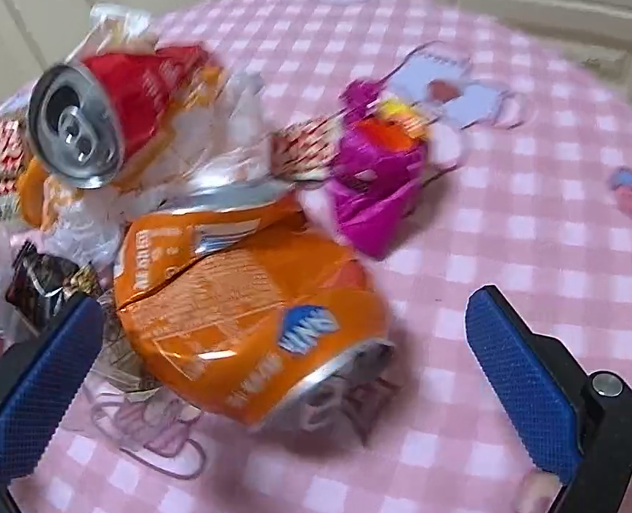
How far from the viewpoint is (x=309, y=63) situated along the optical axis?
263 millimetres

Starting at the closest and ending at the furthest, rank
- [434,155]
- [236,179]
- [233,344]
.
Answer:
[233,344] < [236,179] < [434,155]

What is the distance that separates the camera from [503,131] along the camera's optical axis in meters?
0.208

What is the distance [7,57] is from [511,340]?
143.5 centimetres

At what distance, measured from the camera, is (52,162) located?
0.167 meters

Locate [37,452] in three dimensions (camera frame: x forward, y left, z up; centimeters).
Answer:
(7.3, 5.5, -4.4)

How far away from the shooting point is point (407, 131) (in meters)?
0.175

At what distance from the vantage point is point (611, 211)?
6.77 inches

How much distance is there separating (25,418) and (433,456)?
12.3 cm

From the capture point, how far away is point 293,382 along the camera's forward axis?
112 mm

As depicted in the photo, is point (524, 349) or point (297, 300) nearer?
point (524, 349)

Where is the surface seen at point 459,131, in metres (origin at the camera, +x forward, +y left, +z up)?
(0.212, -0.073, 0.061)

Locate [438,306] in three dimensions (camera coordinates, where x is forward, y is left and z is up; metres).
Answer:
(0.169, -0.047, -0.020)

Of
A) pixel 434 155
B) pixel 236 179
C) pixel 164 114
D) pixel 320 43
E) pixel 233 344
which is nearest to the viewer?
pixel 233 344

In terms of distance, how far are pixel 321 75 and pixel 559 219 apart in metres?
0.161

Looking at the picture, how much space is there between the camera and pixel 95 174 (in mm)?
167

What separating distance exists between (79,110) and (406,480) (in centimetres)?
18.3

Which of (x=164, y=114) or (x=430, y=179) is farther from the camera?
(x=430, y=179)

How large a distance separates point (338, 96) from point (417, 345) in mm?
149

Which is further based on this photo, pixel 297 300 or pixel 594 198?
pixel 594 198

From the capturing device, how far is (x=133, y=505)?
14.3 cm

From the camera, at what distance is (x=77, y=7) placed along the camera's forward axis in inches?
34.60
